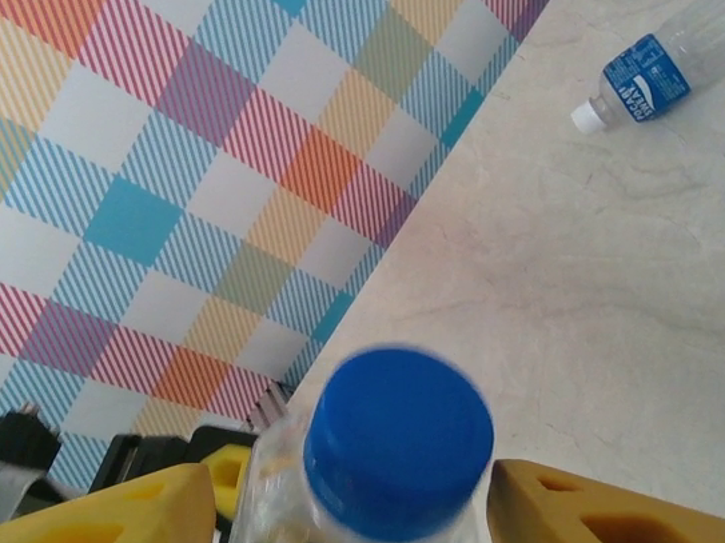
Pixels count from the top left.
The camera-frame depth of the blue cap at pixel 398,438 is 3.2 inches.
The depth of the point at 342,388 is 3.4 inches.
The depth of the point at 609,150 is 20.7 inches.
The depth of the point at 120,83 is 22.1 inches.
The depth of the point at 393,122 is 28.5 inches.
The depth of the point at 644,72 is 18.2 inches.
